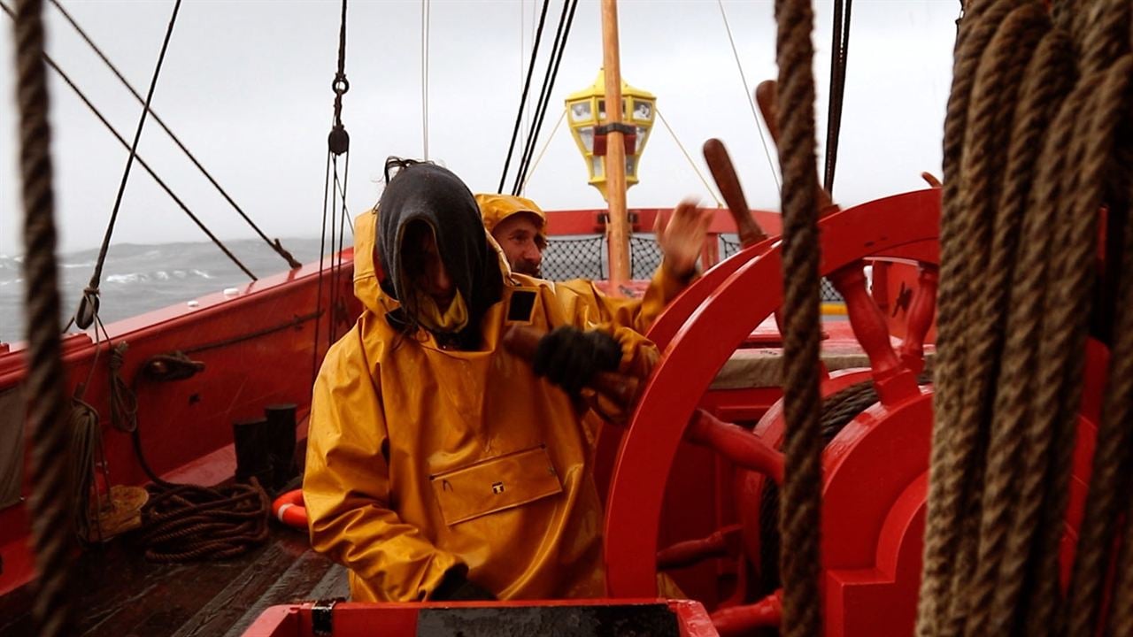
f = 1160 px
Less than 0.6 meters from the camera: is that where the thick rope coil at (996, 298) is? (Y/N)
N.
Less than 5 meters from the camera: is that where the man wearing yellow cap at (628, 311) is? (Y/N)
Y.
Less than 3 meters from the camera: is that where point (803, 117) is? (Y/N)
Y.
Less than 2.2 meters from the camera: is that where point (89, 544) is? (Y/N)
N.
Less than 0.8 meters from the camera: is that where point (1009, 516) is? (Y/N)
N.
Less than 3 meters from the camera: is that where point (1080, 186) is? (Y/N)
Y.
